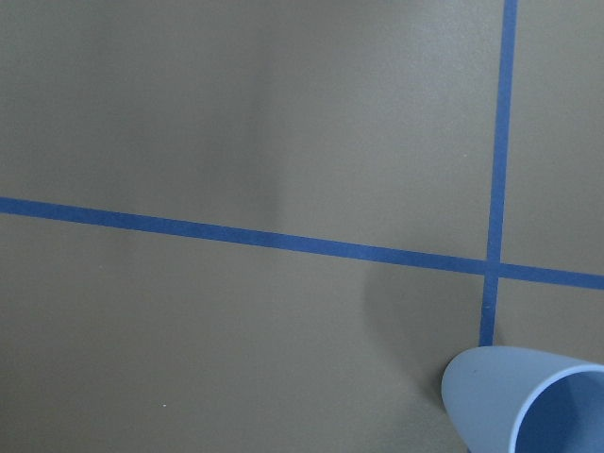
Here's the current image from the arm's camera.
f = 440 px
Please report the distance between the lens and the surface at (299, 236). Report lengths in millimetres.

Depth: 295 mm.

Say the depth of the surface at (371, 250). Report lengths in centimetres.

It's 29.8 cm away.

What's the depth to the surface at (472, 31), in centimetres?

Looks like 31.2 cm.

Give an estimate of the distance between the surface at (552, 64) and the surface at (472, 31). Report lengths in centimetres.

It comes to 6.3 cm.

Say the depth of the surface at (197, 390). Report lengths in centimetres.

I'd estimate 28.4 cm.

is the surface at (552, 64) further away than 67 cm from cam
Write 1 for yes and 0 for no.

0

